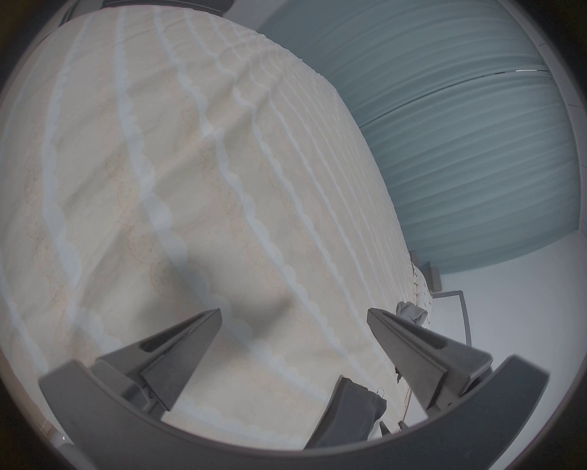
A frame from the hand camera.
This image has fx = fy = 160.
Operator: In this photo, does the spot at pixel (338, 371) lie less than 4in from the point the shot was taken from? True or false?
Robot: false
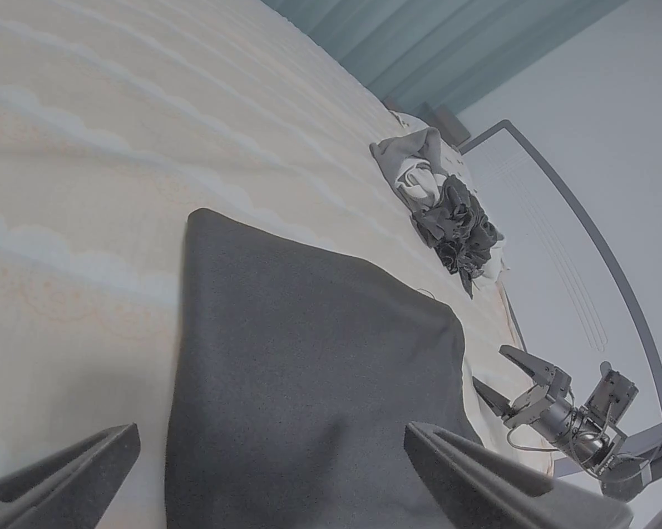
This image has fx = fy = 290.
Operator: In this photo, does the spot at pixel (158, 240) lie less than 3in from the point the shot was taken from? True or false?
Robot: false
